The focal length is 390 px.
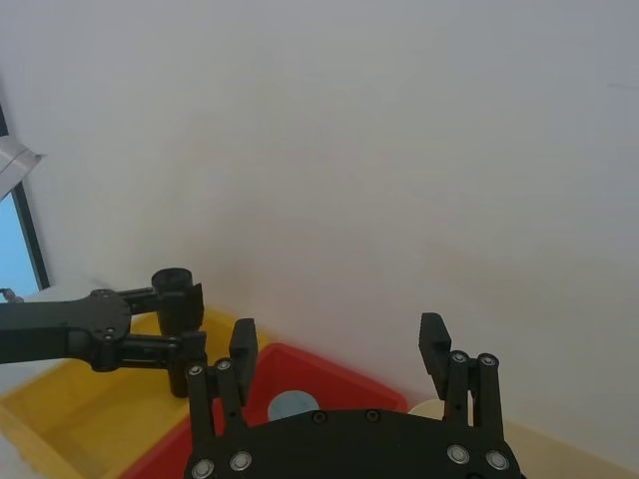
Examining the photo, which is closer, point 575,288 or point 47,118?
point 575,288

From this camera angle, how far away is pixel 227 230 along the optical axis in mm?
485

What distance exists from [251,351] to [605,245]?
24.0 centimetres

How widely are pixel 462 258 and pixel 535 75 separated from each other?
0.141 meters

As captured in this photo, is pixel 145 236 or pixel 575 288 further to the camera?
pixel 145 236

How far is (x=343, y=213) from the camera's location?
0.375 metres

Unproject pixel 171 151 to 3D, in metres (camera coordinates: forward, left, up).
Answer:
(0.491, 0.181, 0.111)

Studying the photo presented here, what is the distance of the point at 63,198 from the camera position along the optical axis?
737 mm

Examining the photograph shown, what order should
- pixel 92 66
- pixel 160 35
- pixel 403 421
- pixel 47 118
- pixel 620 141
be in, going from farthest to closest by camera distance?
pixel 47 118 → pixel 92 66 → pixel 160 35 → pixel 620 141 → pixel 403 421

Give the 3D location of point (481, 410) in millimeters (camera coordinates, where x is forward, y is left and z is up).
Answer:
(128, -54, -56)

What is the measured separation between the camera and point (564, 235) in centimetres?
26.7

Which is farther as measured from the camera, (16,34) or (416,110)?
(16,34)

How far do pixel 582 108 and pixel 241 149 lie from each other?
0.306 metres

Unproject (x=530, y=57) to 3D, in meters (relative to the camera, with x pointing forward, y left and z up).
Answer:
(0.250, -0.138, 0.117)

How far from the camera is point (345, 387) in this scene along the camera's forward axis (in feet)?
1.404

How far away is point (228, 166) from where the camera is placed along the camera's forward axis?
0.442 metres

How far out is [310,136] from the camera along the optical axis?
0.366 metres

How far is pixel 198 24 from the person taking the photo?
1.312ft

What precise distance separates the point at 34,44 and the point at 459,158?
2.195 ft

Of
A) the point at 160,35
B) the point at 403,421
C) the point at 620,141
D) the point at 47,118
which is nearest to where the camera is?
the point at 403,421

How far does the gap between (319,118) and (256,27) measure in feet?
0.348

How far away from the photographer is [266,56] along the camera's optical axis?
367mm

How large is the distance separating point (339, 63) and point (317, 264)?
0.659 feet
